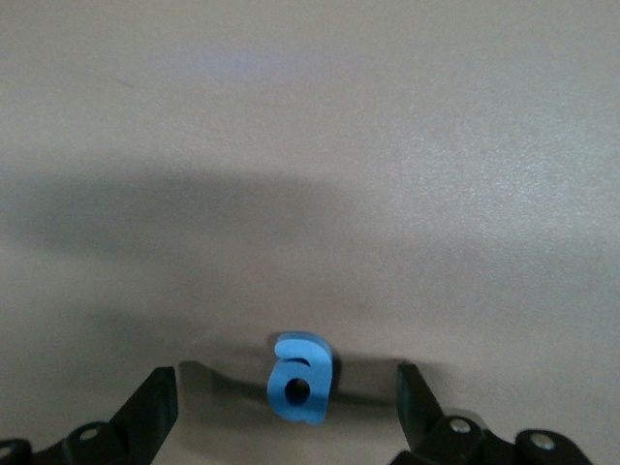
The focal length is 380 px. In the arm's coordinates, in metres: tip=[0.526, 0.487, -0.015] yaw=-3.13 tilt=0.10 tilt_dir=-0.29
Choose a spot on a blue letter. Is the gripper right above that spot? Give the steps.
Blue letter: at (300, 380)
Where the gripper would land: (287, 370)
Error right in the picture ~ 0.007 m
Error up in the picture ~ 0.003 m
Picture right, in the arm's axes = (cos(yaw), sin(yaw)) = (cos(-3.13), sin(-3.13)) = (-1.000, -0.012)
Picture up, in the arm's axes = (-sin(yaw), cos(yaw)) = (0.012, -1.000)
Move = error right * picture right + error up * picture up = 0.007 * (-1.000, -0.012) + 0.003 * (0.012, -1.000) = (-0.007, -0.003) m
New position = tip + move = (0.526, 0.487) + (-0.007, -0.003) = (0.519, 0.484) m
Distance to move = sqrt((-0.007)**2 + (-0.003)**2) = 0.008 m
Lined up (within 0.02 m)? 0.008 < 0.02, so yes
